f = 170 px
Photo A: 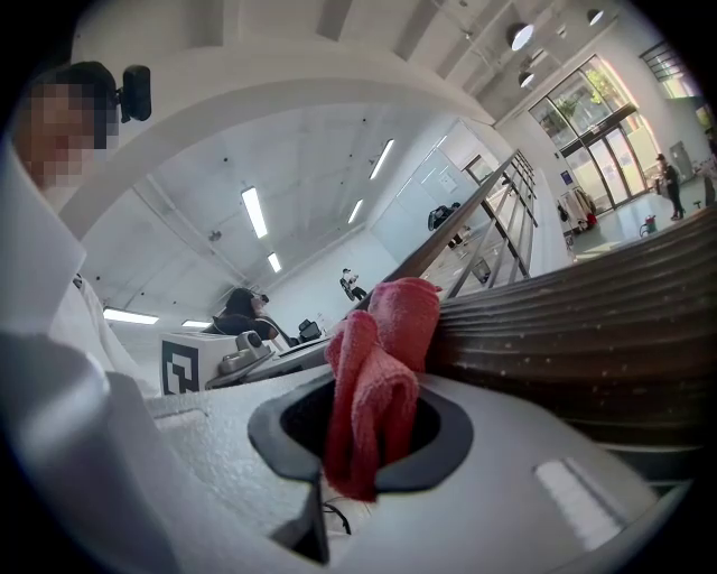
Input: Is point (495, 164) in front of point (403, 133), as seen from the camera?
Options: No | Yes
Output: No
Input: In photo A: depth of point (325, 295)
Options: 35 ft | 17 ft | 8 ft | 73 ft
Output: 17 ft
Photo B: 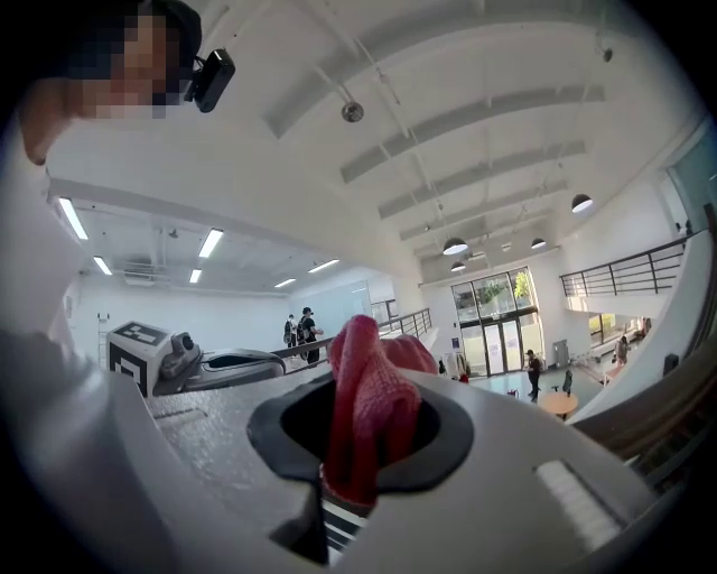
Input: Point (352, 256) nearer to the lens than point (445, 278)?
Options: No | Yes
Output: Yes
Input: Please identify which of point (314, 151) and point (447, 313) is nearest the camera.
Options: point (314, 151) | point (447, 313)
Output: point (314, 151)
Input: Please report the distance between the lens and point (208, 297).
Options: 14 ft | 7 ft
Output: 14 ft
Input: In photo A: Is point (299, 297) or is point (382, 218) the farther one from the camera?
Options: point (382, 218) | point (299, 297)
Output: point (382, 218)
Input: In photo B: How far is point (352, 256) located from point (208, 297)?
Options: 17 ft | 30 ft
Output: 17 ft
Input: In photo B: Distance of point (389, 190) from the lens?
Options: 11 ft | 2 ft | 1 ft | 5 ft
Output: 11 ft
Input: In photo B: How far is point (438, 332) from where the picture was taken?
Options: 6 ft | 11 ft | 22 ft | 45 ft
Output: 22 ft
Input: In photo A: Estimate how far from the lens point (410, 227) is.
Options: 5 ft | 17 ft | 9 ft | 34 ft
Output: 17 ft
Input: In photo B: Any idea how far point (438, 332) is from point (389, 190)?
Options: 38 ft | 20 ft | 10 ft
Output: 20 ft
